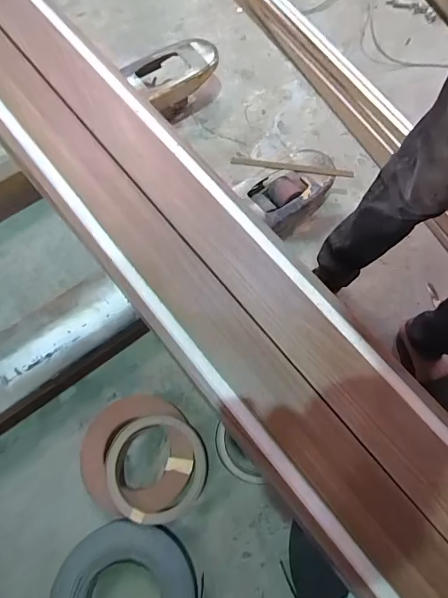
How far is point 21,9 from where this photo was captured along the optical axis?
0.78 meters

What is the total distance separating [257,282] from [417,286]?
58.7cm

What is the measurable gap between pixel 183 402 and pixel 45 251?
22.01 inches

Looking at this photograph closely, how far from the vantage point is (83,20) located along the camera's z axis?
1.40 metres

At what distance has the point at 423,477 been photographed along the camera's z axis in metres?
0.48

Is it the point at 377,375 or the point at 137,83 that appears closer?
the point at 377,375

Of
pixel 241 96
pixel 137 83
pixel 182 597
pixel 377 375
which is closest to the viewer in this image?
pixel 377 375

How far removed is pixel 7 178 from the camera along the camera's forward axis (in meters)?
0.95

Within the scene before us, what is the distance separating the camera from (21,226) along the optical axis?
1.05 metres

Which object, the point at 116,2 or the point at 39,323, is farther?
the point at 116,2

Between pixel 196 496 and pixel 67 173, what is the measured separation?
676 mm

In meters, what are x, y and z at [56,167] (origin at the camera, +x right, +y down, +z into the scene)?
(-0.297, -0.234, 0.660)

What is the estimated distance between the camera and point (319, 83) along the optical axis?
1.27 m

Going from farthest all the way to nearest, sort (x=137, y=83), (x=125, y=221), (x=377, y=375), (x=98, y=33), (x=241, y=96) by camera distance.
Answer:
(x=98, y=33), (x=241, y=96), (x=137, y=83), (x=125, y=221), (x=377, y=375)

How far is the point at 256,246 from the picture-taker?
2.008 ft

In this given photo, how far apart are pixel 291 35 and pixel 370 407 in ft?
4.65

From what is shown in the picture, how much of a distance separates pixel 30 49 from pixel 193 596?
3.674 ft

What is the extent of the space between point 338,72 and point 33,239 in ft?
3.77

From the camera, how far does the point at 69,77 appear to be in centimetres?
75.5

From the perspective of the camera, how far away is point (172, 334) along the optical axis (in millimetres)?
550

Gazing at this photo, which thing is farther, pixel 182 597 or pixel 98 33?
pixel 98 33

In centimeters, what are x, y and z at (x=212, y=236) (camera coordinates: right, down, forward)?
(-2.0, -10.4, 61.6)

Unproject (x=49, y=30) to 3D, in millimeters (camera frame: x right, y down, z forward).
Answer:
(-367, -565, 781)
